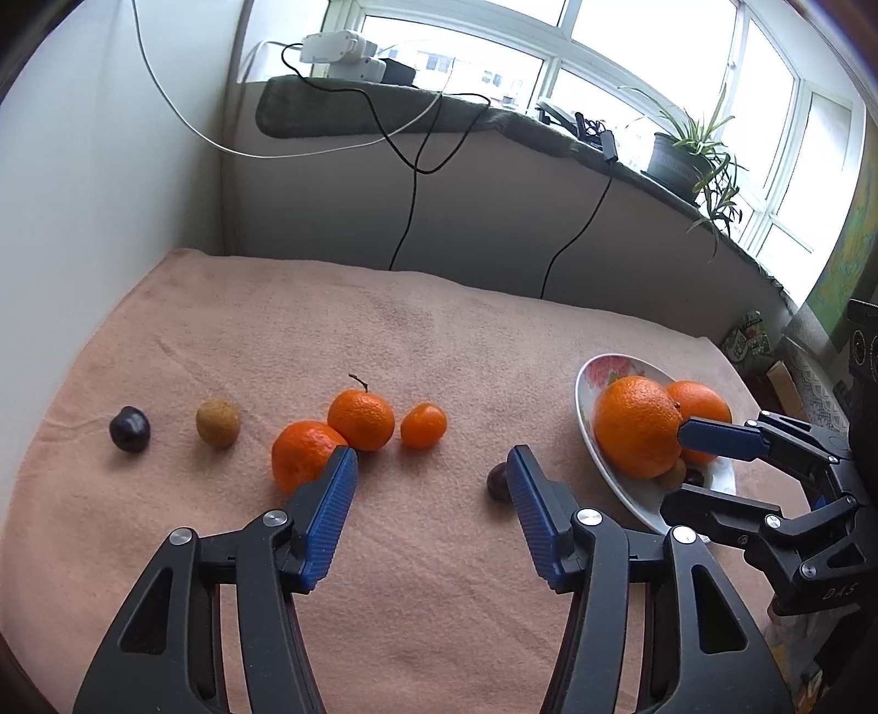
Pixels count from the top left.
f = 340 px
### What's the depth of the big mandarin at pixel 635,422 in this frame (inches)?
7.0 in.

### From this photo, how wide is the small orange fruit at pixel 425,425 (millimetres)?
24 mm.

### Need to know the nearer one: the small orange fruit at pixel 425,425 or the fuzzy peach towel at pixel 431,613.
The fuzzy peach towel.

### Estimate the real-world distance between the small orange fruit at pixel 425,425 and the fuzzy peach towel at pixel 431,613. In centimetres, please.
10.3 cm.

